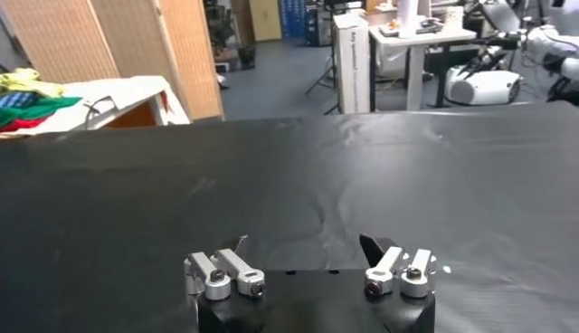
| depth reading for pixel (298, 148) | 0.503m |
| depth reading for pixel (507, 220) | 0.310m |
| depth reading for pixel (109, 180) | 0.492m |
| depth reading for pixel (505, 93) | 2.391m |
| depth reading for pixel (260, 229) | 0.346m |
| depth reading for pixel (131, 71) | 2.236m |
